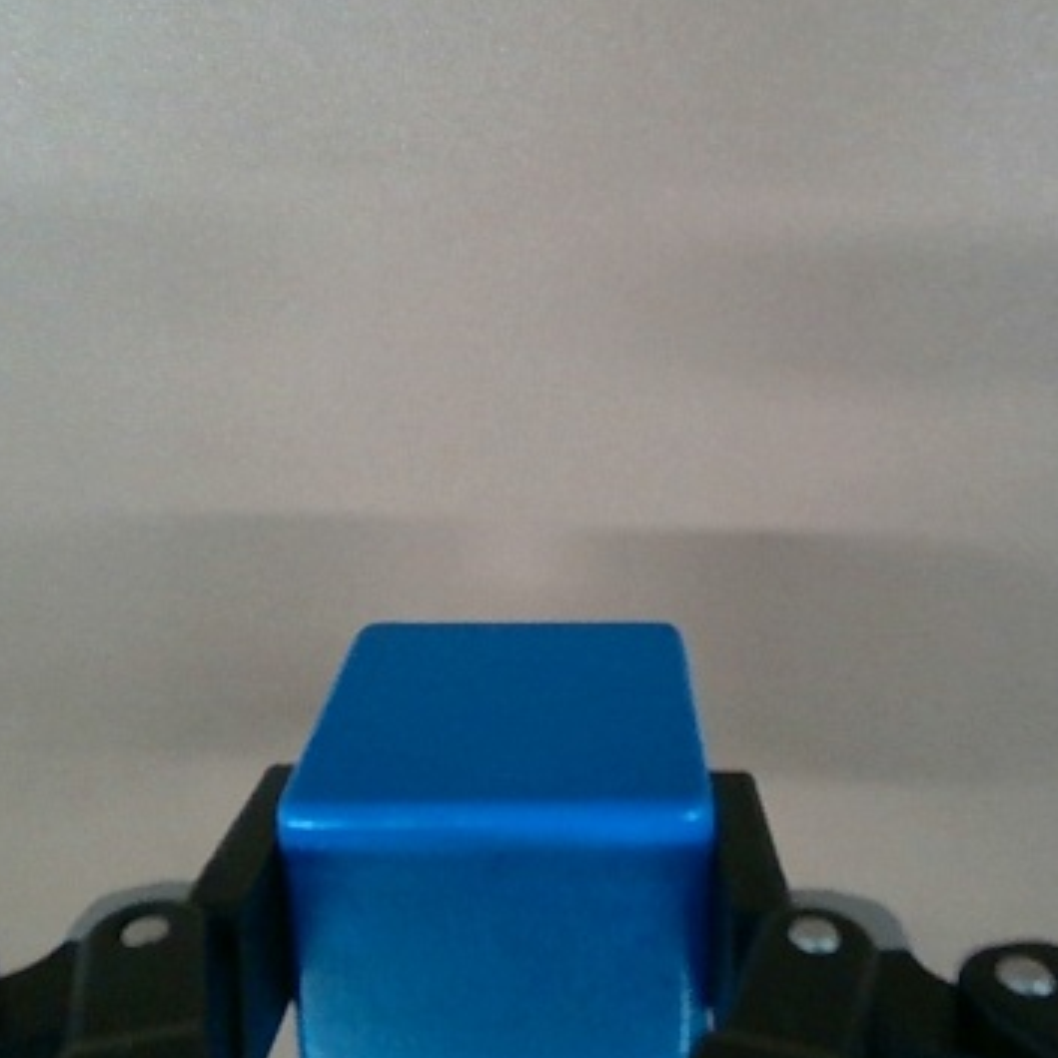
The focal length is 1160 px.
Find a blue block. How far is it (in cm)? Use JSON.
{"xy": [499, 804], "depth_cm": 13.5}
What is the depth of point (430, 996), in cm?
13.7
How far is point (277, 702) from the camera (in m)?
0.273
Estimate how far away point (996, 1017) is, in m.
0.102
